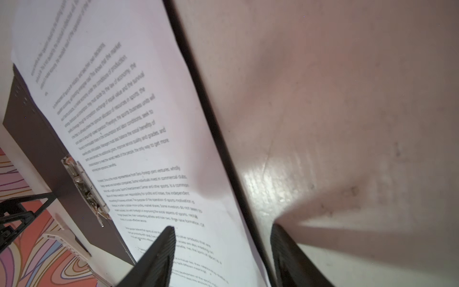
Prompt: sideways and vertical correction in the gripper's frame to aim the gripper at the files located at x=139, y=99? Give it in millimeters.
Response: Left: 49 mm, up: 65 mm.

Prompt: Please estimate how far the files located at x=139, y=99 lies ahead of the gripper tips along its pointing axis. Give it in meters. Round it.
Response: 0.04 m.

